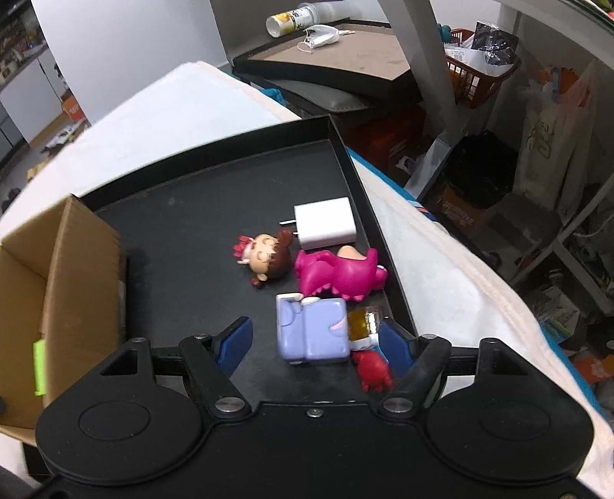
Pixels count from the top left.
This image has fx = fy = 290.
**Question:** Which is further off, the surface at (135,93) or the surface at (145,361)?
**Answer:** surface at (135,93)

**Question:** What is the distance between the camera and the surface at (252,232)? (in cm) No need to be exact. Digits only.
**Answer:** 25

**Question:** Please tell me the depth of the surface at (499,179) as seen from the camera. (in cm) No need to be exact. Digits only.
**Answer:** 51

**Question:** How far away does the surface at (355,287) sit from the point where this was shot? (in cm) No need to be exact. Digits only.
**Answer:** 20

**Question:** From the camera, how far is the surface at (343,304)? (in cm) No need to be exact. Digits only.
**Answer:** 18

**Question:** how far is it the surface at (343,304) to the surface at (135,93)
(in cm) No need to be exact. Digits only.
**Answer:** 158

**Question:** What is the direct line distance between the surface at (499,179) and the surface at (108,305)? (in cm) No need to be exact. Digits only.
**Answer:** 68

